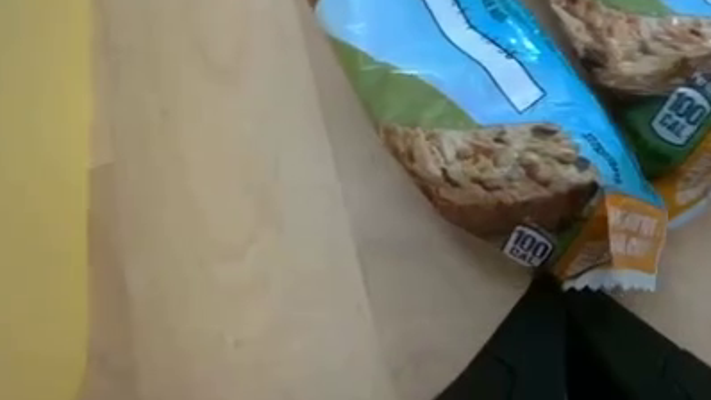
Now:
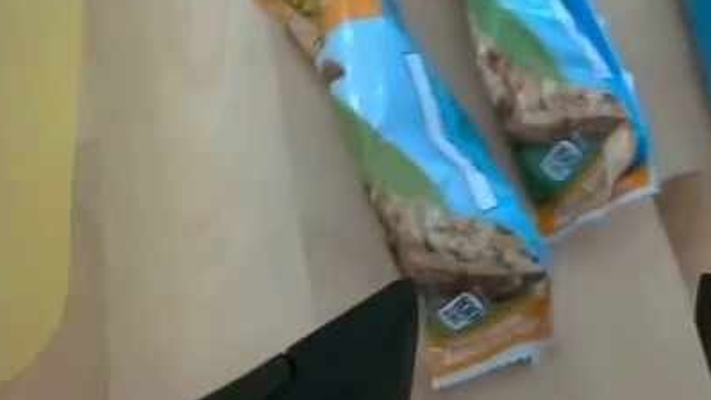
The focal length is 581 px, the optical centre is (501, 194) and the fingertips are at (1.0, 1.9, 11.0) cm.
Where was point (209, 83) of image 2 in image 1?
[236, 76]
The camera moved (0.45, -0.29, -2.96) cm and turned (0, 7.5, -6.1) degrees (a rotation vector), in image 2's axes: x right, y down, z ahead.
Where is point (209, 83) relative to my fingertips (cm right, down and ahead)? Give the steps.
Same point in image 1: (236, 76)
Lens distortion: small
Corrected for the turn = (236, 76) rotated by (0, -7.5, 6.1) degrees = (153, 34)
Shift in x = 153 - 209 = -56 px
Pixels from centre = 153 - 501 = -348 px
Depth = (focal length * move right - pixels from centre * move ahead) / shift = (581 * 0.45 - (-348) * (-2.96)) / (-56) = (261.45 - 1030.08) / (-56) = -768.63 / (-56) = 13.7 cm
Right of the camera = (x - centre x) * depth / focal length = (209 - 501) * 13.7 / 581 = -6.9 cm
Down from the camera = (y - centre y) * depth / focal length = (83 - 194) * 13.7 / 581 = -2.6 cm
Offset = (right, down, depth) - fingertips = (-6.9, -2.6, 13.7) - (1.0, 1.9, 11.0) = (-7.9, -4.5, 2.7) cm
Between the fingers? no
